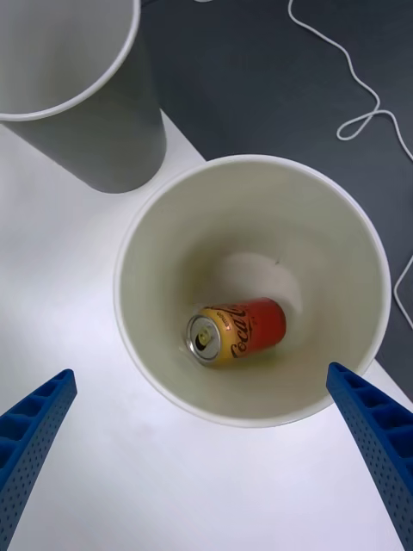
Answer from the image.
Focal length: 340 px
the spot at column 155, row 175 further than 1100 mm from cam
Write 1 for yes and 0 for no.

0

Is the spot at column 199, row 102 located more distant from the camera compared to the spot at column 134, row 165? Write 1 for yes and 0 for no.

1

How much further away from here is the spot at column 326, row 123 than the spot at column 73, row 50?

866 mm.

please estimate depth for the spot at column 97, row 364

500 mm.

